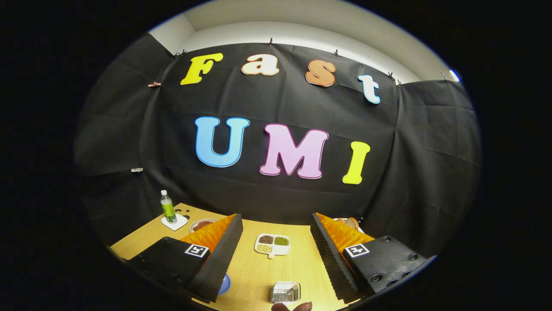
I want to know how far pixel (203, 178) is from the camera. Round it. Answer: ~0.74 metres.
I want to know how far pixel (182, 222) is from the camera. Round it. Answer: ~0.57 metres.
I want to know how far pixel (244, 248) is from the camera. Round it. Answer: ~0.50 metres.
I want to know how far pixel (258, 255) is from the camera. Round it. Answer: ~0.46 metres.
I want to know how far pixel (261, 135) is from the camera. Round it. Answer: ~0.69 metres.
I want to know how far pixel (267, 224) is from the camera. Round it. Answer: ~0.73 metres.
